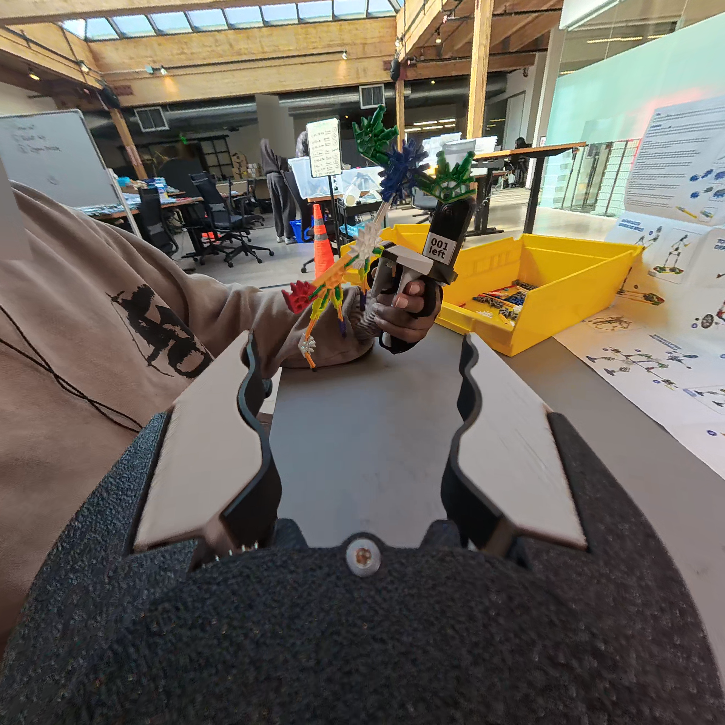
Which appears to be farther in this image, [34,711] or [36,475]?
[36,475]

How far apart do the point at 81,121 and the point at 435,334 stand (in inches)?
126.96

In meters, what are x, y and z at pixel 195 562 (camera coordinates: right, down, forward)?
(-0.030, 0.036, 0.055)

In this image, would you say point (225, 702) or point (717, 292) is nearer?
point (225, 702)

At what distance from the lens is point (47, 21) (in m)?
3.821

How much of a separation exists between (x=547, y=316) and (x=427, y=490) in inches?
12.17

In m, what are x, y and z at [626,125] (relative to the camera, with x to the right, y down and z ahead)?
(3.318, -2.976, 3.826)

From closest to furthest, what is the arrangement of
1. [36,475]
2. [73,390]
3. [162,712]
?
[162,712] → [36,475] → [73,390]

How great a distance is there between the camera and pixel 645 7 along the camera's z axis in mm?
3503

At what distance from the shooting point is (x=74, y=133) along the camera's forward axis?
222.9 centimetres

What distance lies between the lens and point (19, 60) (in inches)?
182.38

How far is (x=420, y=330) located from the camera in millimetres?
381

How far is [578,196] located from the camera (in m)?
4.857

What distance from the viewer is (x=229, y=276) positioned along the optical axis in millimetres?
3738

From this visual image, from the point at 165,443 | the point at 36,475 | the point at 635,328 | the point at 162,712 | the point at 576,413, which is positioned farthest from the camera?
the point at 635,328

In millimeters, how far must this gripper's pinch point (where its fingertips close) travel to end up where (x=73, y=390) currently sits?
246

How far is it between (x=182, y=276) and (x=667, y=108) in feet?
2.480

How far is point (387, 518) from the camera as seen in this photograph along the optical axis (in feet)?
0.837

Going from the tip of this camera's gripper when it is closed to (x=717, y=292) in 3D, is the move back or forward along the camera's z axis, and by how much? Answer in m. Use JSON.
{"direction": "forward", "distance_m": 0.233}

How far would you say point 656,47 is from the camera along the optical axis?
132.11 inches

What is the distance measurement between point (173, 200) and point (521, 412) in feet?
15.385

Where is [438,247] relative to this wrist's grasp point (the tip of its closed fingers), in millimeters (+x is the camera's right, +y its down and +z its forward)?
(99, -134, 242)

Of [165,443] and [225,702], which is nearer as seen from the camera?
[225,702]

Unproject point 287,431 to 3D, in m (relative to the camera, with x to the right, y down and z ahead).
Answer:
(-0.089, 0.081, 0.358)

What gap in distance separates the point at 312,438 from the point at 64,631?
30.0cm

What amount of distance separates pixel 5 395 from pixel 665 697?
324 mm

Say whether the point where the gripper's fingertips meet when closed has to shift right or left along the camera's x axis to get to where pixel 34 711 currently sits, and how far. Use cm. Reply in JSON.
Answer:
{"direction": "left", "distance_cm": 4.3}
